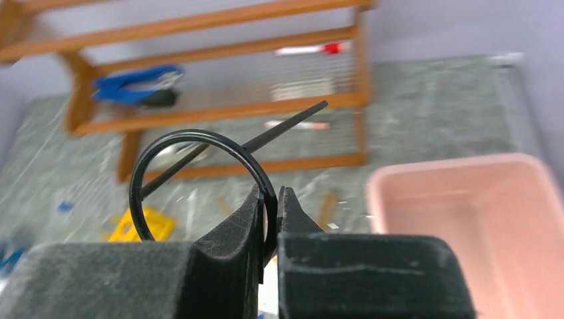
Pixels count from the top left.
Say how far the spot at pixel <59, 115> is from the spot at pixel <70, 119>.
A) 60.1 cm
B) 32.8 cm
B) 32.8 cm
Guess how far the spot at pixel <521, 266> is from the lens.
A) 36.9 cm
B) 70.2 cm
A) 36.9 cm
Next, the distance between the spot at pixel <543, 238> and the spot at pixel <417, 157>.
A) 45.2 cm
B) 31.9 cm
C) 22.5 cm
C) 22.5 cm
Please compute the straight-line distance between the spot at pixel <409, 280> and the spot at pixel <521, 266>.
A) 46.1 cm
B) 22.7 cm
A) 46.1 cm
